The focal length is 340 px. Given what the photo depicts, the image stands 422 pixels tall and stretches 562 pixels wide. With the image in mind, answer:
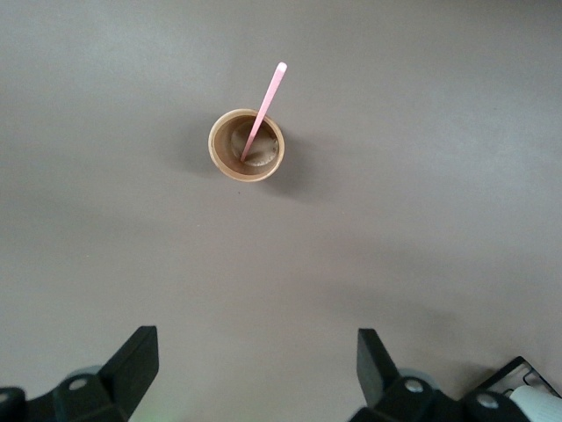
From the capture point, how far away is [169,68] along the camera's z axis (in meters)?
0.474

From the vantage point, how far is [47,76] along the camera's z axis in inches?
18.86

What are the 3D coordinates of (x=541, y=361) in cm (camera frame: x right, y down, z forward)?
(43.8, 25.4, 57.2)

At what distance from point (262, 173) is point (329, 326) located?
0.308m

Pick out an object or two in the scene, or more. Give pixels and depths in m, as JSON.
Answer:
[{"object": "chopstick", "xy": [264, 107], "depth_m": 0.342}]

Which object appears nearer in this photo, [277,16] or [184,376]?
[277,16]

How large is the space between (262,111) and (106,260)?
37.2cm

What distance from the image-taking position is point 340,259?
53.6cm

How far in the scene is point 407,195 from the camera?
1.677ft

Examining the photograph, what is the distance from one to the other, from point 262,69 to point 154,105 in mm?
163

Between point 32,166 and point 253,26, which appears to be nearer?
point 253,26

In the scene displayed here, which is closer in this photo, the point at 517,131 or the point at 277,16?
the point at 277,16

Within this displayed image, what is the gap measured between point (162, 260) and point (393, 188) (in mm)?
377

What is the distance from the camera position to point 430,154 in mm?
497

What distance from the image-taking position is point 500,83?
47.4cm

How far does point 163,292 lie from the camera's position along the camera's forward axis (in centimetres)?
55.2

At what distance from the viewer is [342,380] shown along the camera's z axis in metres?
0.586

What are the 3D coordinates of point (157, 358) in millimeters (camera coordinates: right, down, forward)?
(-58, 67, 155)
